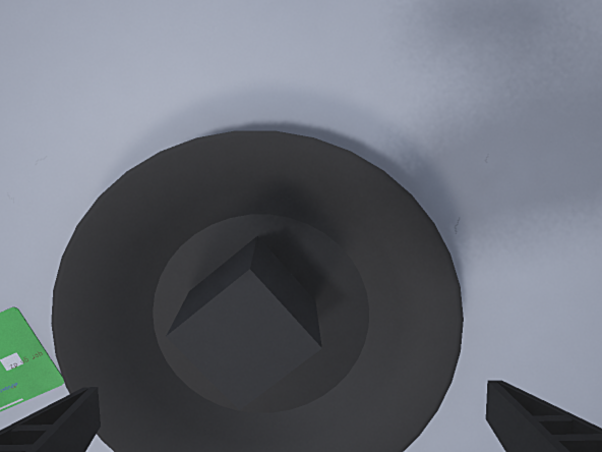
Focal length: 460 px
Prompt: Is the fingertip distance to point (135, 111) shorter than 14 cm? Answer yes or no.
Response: no

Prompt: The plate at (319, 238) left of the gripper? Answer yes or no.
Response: no

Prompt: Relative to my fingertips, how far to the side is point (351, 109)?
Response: right 3.0 cm

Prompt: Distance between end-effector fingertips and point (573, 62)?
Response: 22.1 cm

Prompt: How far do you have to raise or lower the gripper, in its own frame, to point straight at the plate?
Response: up 1.3 cm

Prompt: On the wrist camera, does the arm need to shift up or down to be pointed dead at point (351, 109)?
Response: up

